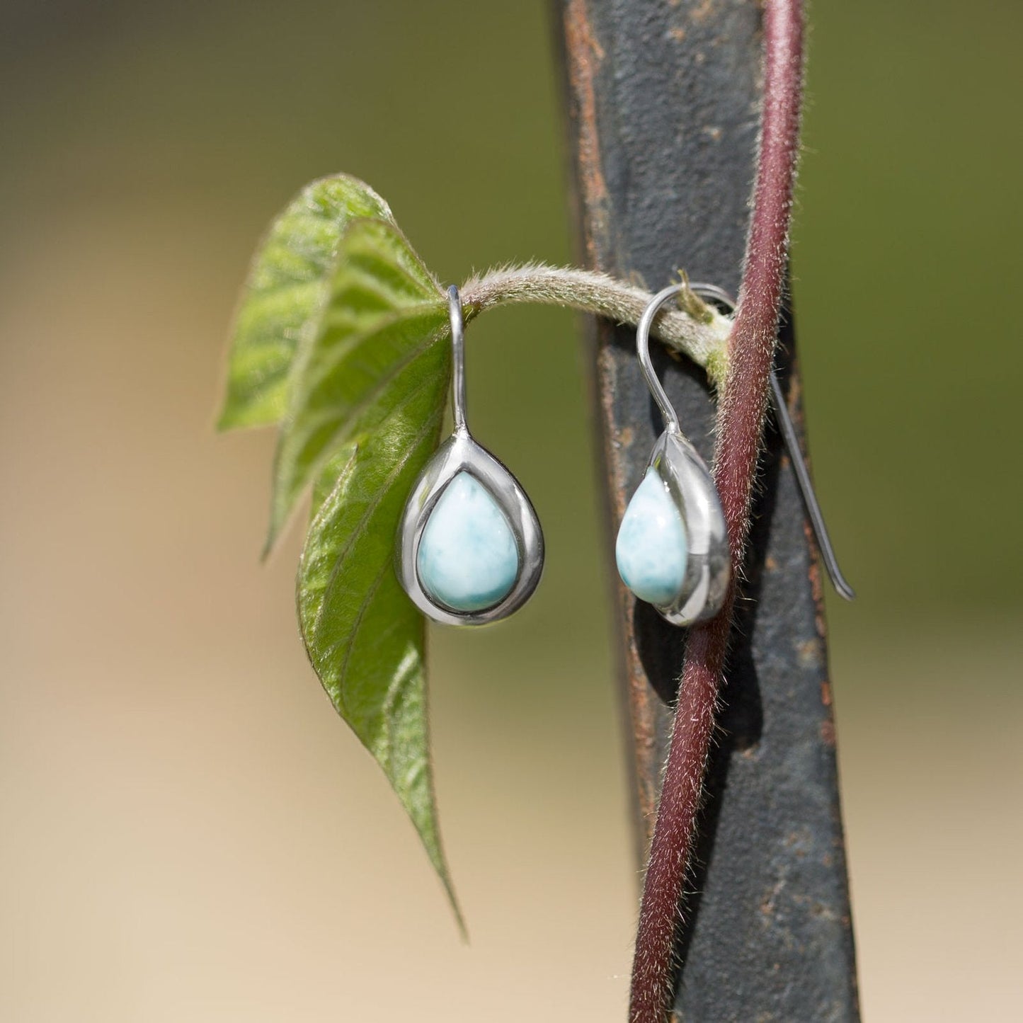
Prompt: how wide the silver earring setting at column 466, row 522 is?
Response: 1cm

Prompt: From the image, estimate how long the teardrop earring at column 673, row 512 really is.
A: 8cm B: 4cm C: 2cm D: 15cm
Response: C

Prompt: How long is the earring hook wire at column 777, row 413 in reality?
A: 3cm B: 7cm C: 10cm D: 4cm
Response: A

